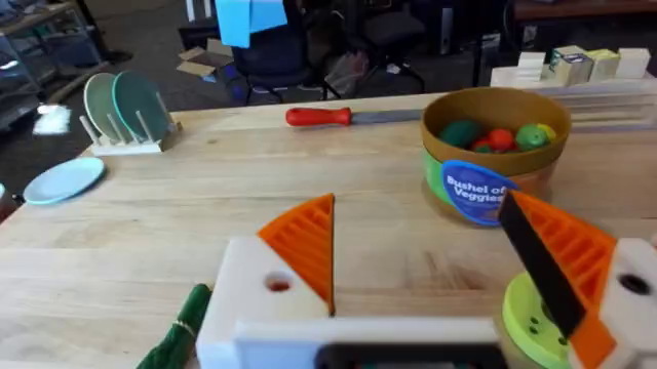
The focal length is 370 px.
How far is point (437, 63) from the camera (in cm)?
302.2
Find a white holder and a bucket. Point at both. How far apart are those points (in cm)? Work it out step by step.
White holder: at (106, 147), depth ≈ 63.7 cm
Bucket: at (468, 175), depth ≈ 34.6 cm
Difference across the image ≈ 50.9 cm
Depth difference = 63.7 - 34.6 = 29.1 cm
Total distance = sqrt(difference across the image^2 + depth difference^2) = sqrt(50.9^2 + 29.1^2) = 58.6 cm
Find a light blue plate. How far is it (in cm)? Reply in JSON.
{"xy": [72, 175], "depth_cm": 59.4}
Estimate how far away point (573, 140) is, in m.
0.48
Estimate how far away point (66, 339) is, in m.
0.36
